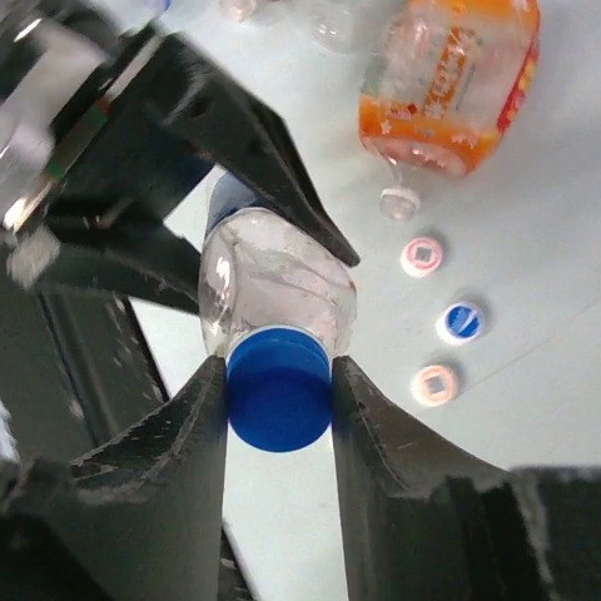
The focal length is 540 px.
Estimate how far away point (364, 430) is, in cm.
9.2
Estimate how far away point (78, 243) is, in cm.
17.7
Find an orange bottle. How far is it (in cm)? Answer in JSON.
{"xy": [448, 75], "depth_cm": 40.9}
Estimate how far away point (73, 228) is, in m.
0.183
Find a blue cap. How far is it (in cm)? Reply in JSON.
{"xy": [279, 388], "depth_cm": 13.3}
